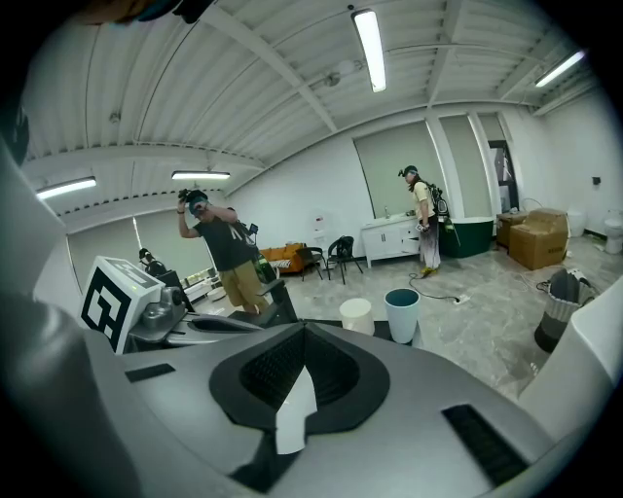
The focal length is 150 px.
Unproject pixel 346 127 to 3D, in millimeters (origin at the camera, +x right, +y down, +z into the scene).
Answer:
(718, -2404, 2344)

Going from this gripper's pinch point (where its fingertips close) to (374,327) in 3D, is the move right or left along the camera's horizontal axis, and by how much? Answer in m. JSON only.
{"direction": "right", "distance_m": 0.187}

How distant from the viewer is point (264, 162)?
3.348 m

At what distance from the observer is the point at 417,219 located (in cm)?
207.6

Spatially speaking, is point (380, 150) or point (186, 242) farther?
point (186, 242)

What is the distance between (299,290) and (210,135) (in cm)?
309.5

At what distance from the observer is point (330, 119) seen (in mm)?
2052

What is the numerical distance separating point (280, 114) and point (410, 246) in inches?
121.12

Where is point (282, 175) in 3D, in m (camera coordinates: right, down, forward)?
(-0.657, -1.885, 3.417)

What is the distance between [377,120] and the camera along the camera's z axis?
224.5 cm

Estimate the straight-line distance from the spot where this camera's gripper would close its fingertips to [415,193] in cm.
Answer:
216.1

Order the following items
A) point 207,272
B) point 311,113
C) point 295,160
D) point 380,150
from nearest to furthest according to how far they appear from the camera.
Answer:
point 311,113, point 380,150, point 295,160, point 207,272

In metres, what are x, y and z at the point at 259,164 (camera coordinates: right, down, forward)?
(-1.232, -2.142, 3.261)

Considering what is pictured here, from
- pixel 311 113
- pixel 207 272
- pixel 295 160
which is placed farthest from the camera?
pixel 207 272

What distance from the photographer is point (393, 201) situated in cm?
267.5

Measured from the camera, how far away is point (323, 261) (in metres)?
3.279

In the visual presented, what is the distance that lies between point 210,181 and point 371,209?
414.8 centimetres

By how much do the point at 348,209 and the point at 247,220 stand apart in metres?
3.002

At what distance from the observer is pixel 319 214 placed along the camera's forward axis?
3289mm

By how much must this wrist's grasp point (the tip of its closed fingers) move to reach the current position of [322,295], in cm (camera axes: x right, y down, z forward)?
(21.8, 63.8, 214.3)

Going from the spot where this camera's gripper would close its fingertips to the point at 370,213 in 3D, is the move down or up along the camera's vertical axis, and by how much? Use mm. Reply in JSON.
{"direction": "up", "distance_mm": 824}

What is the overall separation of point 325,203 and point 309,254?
120.9cm

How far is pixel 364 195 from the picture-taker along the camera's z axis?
2810 mm

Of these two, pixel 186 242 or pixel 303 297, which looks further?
pixel 186 242

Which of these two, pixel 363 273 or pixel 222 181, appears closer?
pixel 363 273

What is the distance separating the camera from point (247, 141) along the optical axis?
91.86 inches

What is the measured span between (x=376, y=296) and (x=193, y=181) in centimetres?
467.0
